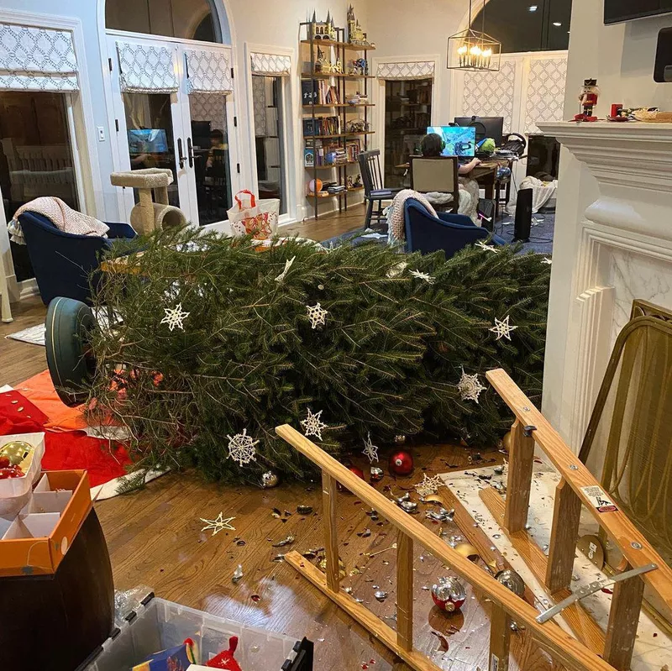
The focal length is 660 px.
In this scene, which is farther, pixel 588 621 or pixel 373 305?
pixel 373 305

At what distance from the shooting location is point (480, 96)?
10.1m

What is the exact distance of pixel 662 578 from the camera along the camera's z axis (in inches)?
56.3

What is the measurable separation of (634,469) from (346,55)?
9.40m

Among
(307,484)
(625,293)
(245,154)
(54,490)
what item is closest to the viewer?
(54,490)

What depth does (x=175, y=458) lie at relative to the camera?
2805 millimetres

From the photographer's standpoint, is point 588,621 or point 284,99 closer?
point 588,621

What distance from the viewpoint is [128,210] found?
647 centimetres

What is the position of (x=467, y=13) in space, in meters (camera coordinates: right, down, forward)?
(1.99, -4.87, 9.94)

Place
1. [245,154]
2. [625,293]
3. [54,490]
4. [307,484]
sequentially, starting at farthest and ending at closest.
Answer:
1. [245,154]
2. [307,484]
3. [625,293]
4. [54,490]

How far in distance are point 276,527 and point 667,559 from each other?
1294 mm

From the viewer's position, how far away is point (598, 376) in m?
2.39

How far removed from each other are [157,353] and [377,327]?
0.92 meters

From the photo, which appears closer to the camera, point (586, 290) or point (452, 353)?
point (586, 290)

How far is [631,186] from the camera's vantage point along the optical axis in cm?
201

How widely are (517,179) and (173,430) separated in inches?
347

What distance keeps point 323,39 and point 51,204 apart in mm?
5525

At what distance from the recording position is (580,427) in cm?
246

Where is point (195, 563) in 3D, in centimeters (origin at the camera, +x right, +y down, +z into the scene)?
(-48, 78, 226)

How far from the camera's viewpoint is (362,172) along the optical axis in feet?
25.3

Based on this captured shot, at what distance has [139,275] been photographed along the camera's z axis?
288cm

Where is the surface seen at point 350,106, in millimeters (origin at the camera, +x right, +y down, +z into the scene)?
(225, -3512, 10062)

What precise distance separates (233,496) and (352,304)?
923 mm
